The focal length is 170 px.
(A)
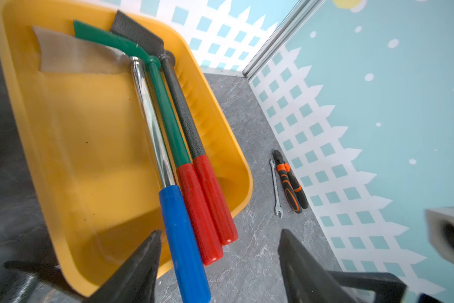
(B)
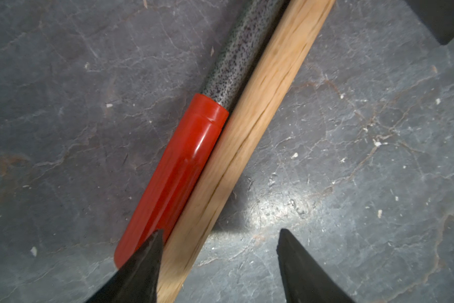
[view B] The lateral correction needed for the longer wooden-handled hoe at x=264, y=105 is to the right.
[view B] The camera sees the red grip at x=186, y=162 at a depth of 0.10m.
